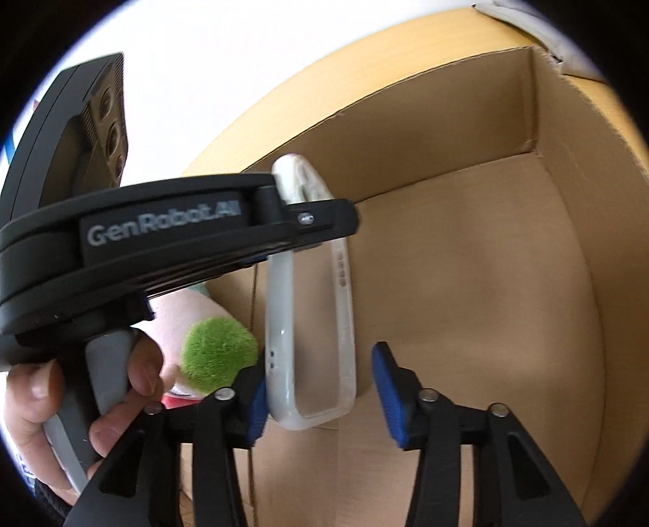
estimated depth of the surface at (x=353, y=422) - 12.3 centimetres
point-to-point distance the surface at (x=347, y=294)–the surface at (x=533, y=227) - 11.4 centimetres
distance from camera to the surface at (x=359, y=246) - 15.6 centimetres
